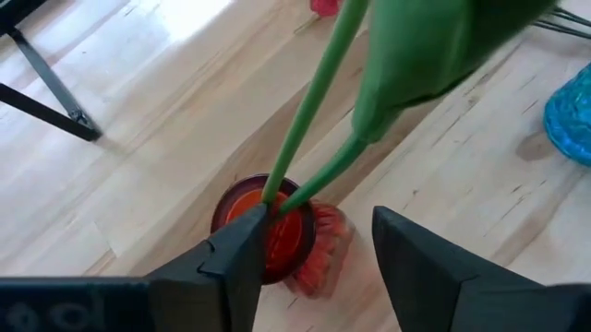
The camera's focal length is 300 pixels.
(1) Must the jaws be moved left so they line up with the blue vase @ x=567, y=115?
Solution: No.
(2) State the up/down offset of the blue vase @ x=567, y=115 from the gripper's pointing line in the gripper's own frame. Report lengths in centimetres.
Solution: up by 2.4
